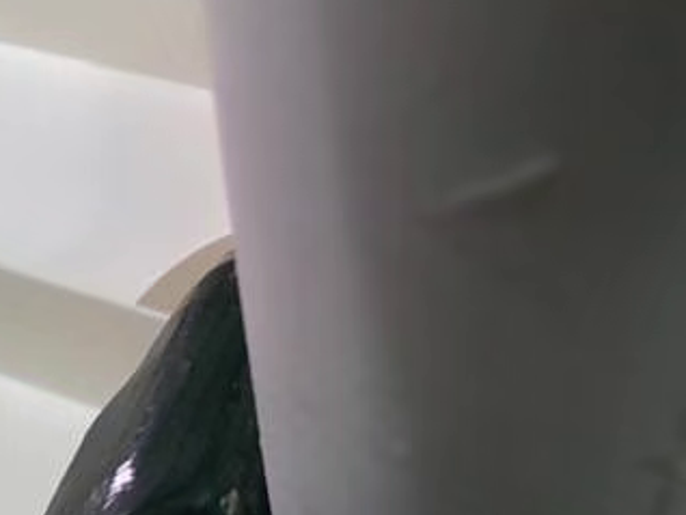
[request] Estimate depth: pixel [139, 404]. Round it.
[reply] About 7 cm
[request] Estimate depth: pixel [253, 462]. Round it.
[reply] About 6 cm
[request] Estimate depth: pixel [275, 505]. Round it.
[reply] About 6 cm
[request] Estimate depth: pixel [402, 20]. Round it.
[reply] About 5 cm
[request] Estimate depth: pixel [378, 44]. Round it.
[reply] About 5 cm
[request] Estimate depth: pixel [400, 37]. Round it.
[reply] About 5 cm
